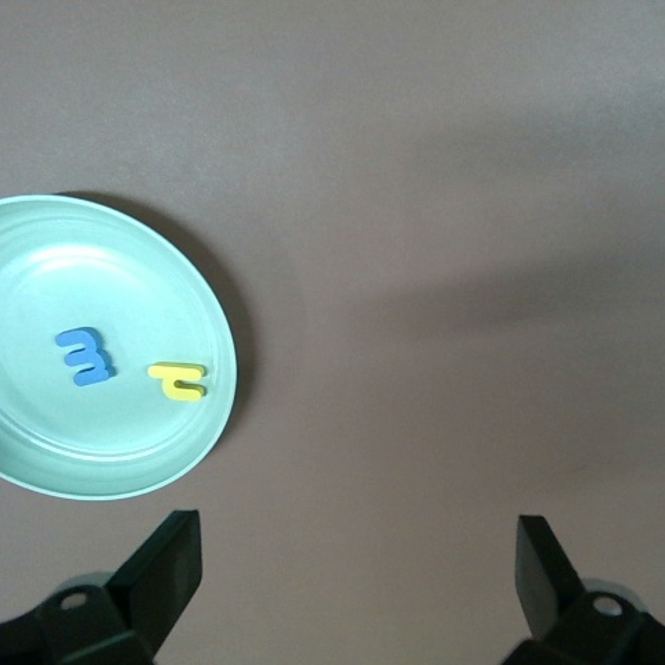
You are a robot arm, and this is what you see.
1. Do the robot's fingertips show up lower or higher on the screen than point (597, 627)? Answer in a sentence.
In the shot, the robot's fingertips appear higher than point (597, 627).
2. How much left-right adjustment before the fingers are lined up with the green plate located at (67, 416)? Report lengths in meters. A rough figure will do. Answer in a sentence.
In the left-right direction, the green plate located at (67, 416) is displaced from the claw by 0.21 m left.
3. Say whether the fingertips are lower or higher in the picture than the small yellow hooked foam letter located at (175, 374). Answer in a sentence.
In the picture, the fingertips appear lower than the small yellow hooked foam letter located at (175, 374).
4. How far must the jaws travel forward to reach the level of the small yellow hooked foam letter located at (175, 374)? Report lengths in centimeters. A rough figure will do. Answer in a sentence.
The small yellow hooked foam letter located at (175, 374) lies ahead of the gripper tips, along the gripper axis, by 18 cm.
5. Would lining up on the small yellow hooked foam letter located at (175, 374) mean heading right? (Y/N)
N
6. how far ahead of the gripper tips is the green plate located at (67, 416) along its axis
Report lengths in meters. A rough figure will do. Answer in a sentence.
Along the tool axis, the green plate located at (67, 416) sits beyond the tool tip by 0.20 m.
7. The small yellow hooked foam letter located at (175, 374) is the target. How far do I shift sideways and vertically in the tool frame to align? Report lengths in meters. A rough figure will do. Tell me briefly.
The gripper should go 0.13 m left and 0.02 m up.
